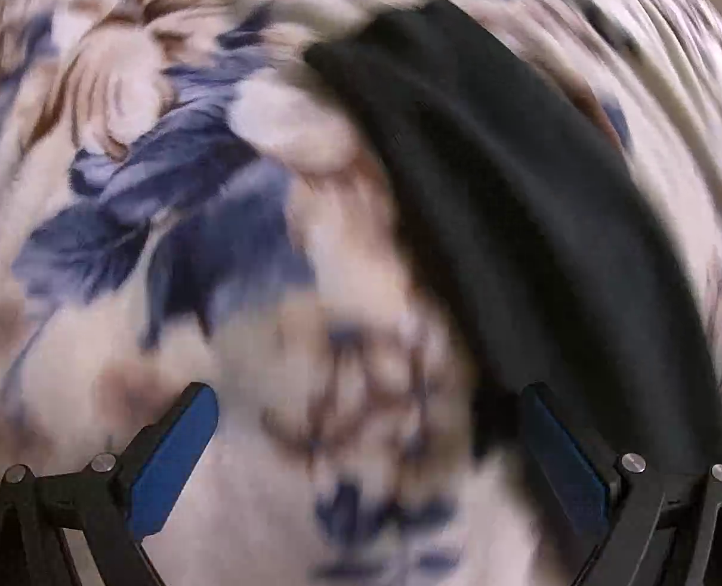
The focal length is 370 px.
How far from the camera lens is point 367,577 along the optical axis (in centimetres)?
9.0

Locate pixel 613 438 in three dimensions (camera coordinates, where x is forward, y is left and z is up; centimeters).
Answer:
(9.6, -8.6, -5.1)

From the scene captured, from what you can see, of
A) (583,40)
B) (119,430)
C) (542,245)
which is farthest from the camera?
(583,40)

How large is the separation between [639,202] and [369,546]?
159mm

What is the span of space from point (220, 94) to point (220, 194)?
39 mm

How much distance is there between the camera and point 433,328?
0.10 metres

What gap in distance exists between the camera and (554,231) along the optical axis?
0.337 feet

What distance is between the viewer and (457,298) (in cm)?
10.2

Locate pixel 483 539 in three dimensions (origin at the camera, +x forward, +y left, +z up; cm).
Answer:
(9.8, -4.1, -8.5)

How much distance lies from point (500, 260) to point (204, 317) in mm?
88

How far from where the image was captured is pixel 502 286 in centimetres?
10.5

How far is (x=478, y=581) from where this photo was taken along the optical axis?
0.316 ft

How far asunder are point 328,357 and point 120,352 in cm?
6.0

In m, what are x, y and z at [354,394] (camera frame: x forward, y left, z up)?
(0.096, 0.002, -0.027)

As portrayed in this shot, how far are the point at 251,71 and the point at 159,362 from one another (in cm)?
10.0

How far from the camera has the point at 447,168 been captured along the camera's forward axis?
0.356 feet

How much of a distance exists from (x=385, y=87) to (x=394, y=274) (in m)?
0.07

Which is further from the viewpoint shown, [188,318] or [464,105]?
[464,105]

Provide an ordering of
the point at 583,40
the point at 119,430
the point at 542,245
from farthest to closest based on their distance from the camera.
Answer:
the point at 583,40
the point at 542,245
the point at 119,430

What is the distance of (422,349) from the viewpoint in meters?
0.10

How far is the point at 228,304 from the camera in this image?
0.09 meters

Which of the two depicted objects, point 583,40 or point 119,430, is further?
point 583,40

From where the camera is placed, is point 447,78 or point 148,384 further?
point 447,78
